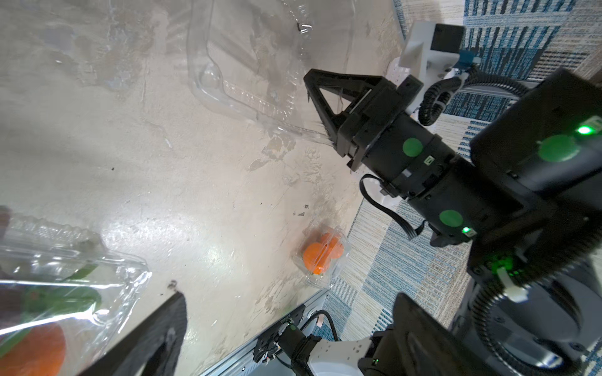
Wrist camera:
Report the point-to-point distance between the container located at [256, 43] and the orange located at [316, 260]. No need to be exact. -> Approximately 40 cm
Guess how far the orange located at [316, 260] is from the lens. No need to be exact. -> Approximately 47 cm
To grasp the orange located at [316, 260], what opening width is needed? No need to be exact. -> Approximately 6 cm
